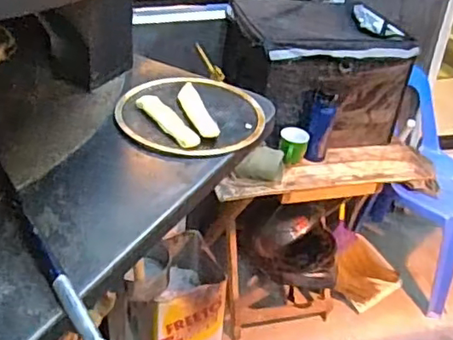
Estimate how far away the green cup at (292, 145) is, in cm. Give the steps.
Edge pixels: (292, 126), (292, 165)
Real span ≈ 11.5 cm
Apparent span = 165 - 126 = 39 px
Focal length ≈ 570 px
Distance from the camera = focal length × real span / apparent span = 570 × 11.5 / 39 = 168.1 cm
